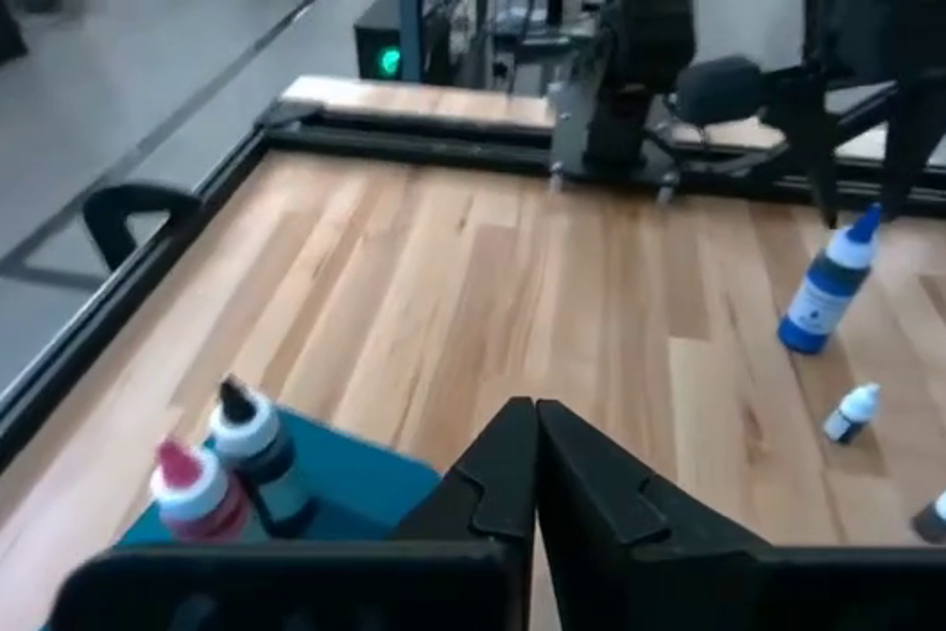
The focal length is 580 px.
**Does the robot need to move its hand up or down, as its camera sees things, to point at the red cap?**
Down.

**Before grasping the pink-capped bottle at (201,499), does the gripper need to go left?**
Yes.

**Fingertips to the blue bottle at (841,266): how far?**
Around 0.351 meters.

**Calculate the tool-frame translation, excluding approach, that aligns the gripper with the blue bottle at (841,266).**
0.218 meters right; 0.035 meters down.

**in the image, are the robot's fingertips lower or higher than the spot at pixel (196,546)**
Higher.

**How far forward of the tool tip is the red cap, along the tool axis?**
Around 0.111 meters.

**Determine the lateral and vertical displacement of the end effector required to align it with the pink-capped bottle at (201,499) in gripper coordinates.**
0.135 meters left; 0.099 meters down.

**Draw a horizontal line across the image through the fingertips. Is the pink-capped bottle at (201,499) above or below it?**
Below.

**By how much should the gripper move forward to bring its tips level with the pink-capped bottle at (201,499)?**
Around 0.112 meters.

